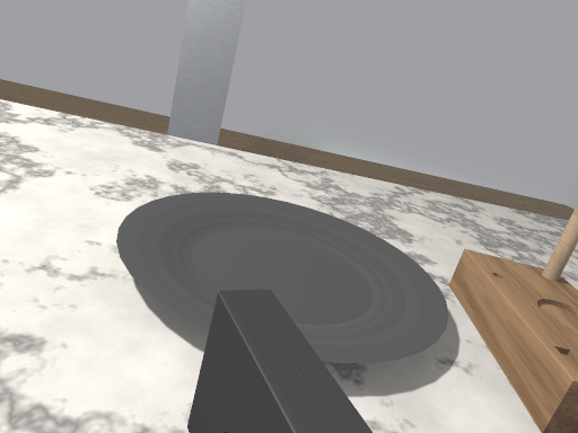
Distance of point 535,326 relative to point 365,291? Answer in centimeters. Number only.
12.2
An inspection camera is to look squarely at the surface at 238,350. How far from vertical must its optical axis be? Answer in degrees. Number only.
90
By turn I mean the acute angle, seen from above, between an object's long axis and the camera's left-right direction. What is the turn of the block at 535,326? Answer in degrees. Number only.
88
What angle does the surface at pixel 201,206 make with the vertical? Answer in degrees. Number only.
75
